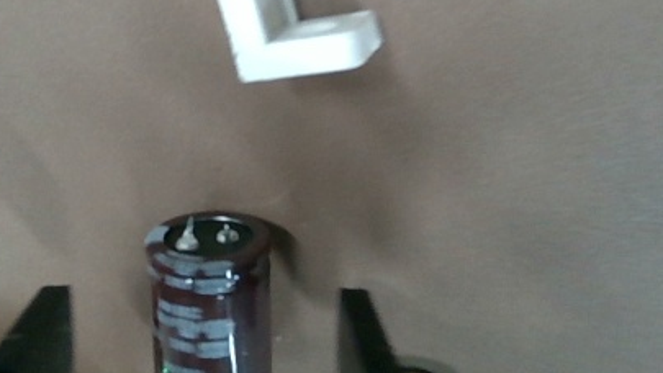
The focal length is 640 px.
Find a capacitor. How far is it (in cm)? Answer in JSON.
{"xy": [210, 257], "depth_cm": 14.5}
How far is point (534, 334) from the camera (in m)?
0.155
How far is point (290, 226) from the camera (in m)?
0.163
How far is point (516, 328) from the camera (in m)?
0.155
